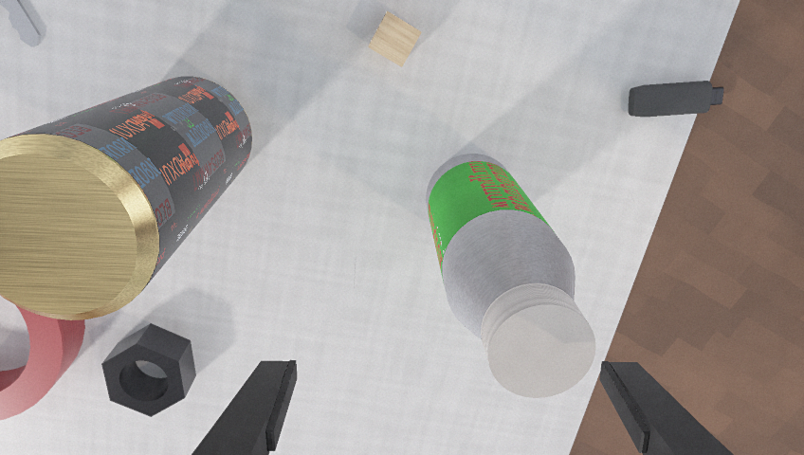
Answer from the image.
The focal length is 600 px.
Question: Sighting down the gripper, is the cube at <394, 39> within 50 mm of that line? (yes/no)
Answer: No.

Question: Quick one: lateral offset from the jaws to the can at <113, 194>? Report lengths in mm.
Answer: 86 mm left, roughly.

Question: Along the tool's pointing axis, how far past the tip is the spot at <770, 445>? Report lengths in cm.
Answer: Around 16.2 cm to go.

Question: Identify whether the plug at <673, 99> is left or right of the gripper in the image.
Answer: For the plug at <673, 99>, it's right.

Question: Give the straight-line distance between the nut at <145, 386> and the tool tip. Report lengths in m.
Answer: approx 0.226 m

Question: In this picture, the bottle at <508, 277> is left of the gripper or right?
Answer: My answer: right.

